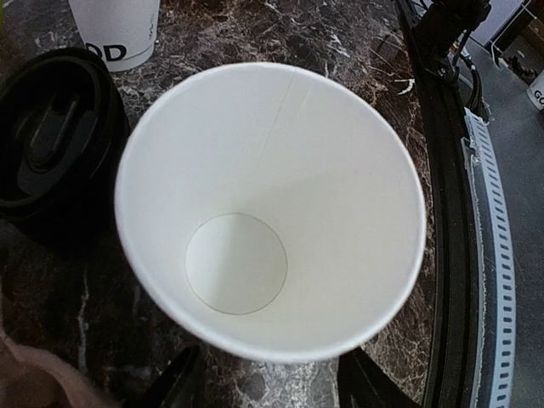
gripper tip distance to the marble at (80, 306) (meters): 0.119
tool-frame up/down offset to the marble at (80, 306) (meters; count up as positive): -0.023
